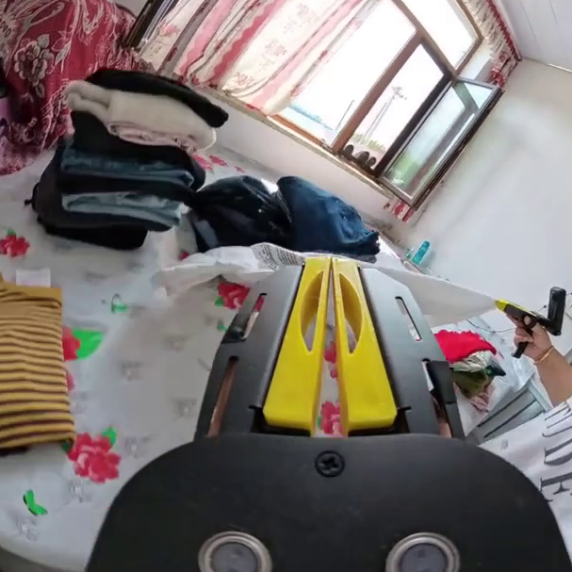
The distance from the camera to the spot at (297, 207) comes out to 0.889 m.
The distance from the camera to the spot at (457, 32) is 1.596 m.
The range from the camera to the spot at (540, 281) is 1.579 m.
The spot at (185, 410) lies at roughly 0.474 m from the camera.
